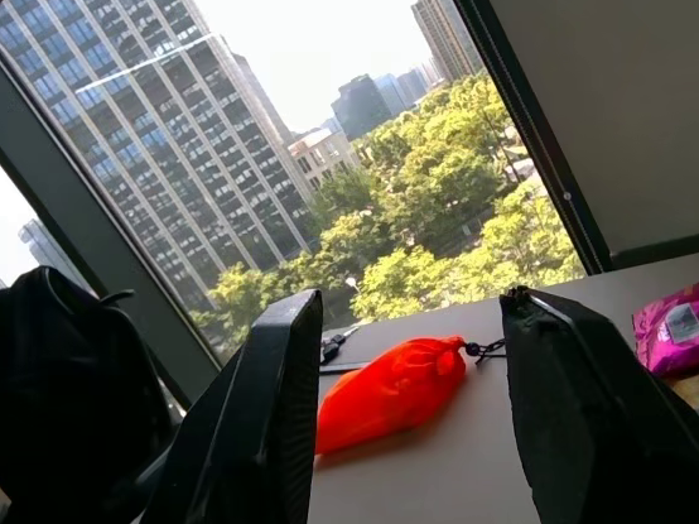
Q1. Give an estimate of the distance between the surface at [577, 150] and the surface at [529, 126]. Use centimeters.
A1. 7.9 cm.

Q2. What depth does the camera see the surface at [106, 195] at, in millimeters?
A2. 1526 mm.

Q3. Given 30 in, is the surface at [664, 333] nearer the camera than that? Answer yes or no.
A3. Yes.

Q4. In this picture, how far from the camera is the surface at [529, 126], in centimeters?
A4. 70.5 cm.

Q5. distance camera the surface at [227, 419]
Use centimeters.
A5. 6.4 cm.

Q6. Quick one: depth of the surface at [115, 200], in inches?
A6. 60.4 in.

